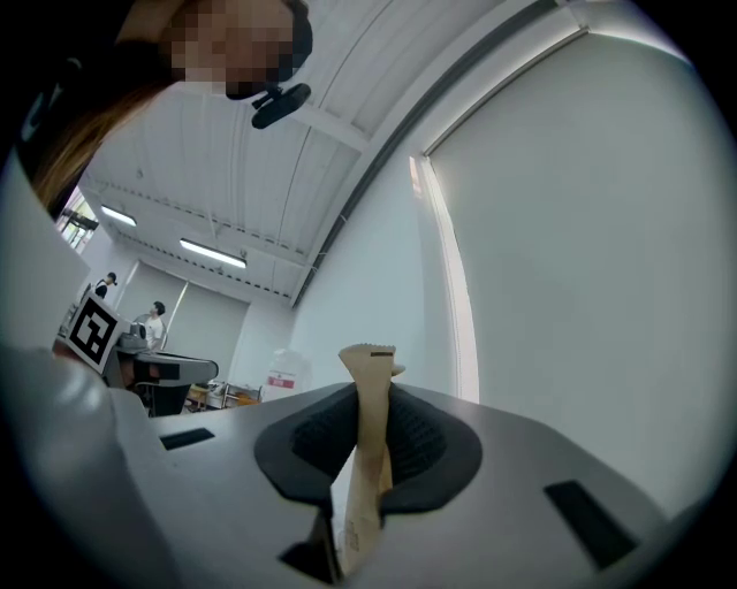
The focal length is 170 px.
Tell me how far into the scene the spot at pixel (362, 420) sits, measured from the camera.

About 0.3 ft.

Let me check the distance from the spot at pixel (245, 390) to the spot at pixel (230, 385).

About 1.3 ft.

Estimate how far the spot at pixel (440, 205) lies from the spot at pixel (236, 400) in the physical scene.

About 17.0 ft.

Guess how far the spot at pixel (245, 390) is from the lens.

About 11.0 ft.

